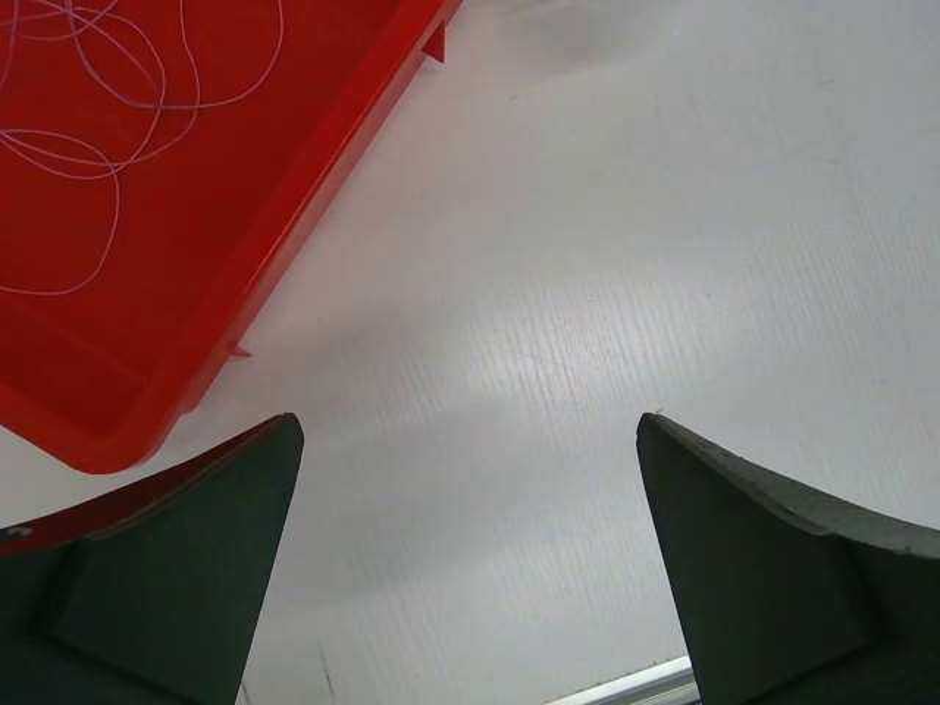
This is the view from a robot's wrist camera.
**Question:** How far apart sideways are the gripper tips and the red tray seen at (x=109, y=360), and in what direction? [inches] No need to be exact.
**Answer:** Left 7 in.

**Question:** What's the depth of the red tray in this frame? [inches] No need to be exact.
**Answer:** Around 11 in.

